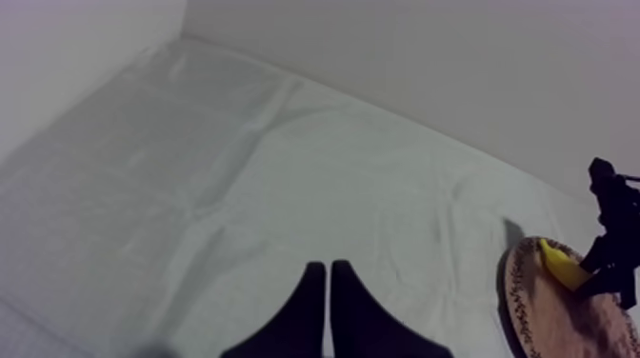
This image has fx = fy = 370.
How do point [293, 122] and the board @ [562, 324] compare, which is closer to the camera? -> The board @ [562, 324] sits closer.
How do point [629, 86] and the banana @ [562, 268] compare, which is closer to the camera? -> The banana @ [562, 268] sits closer.
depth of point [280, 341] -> The camera is 7.1cm from point [280, 341].
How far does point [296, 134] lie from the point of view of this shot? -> Point [296, 134] sits about 51.0cm away.
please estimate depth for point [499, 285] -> 39.8cm from the camera.
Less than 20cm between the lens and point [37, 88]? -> No.
